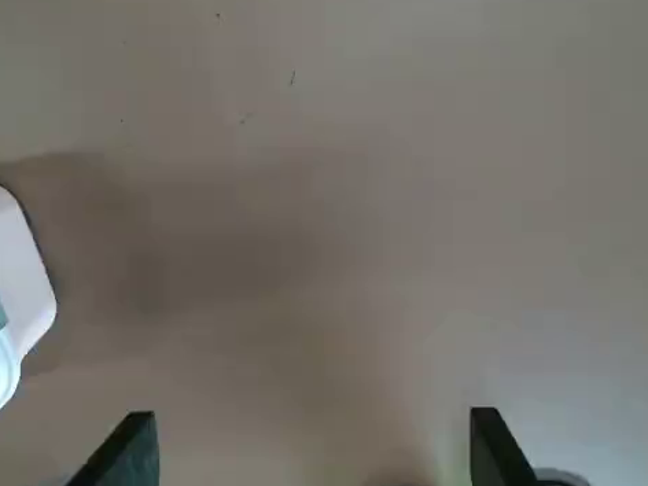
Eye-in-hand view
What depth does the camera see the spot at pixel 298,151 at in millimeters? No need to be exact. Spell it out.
five hundred eighty-four millimetres
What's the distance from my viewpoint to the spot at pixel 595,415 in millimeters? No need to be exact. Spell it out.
six hundred seventy-nine millimetres
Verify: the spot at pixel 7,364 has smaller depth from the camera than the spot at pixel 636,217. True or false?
true
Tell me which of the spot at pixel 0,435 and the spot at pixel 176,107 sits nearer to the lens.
the spot at pixel 176,107
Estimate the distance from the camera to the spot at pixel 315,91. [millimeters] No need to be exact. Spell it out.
five hundred sixty-three millimetres
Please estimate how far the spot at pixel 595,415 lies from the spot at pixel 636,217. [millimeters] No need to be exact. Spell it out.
two hundred sixty-seven millimetres
